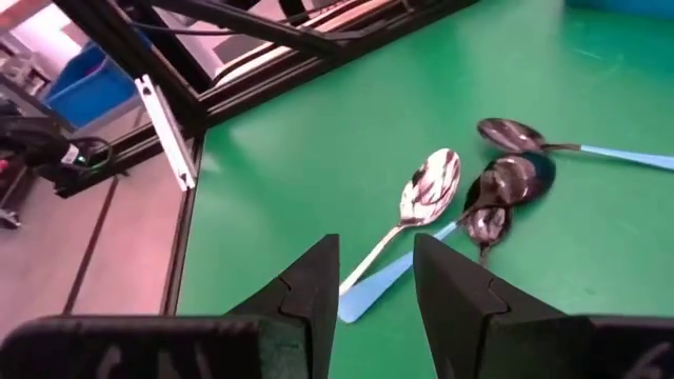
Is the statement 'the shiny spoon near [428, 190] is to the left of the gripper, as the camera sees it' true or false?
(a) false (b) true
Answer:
(a)
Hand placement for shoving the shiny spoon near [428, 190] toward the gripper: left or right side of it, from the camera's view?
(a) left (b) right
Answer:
(b)
